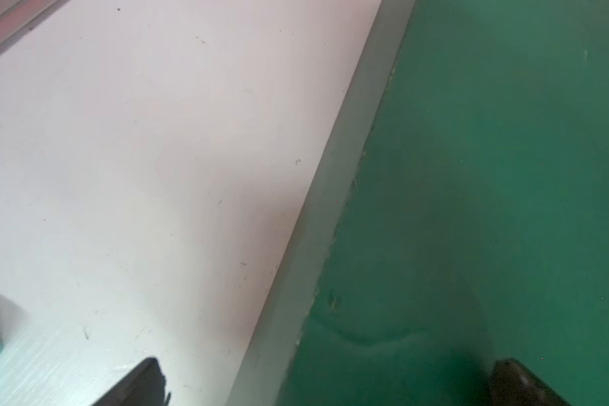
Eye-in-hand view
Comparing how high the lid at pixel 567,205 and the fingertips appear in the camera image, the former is higher.
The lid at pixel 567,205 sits 96 mm from the gripper's fingertips.
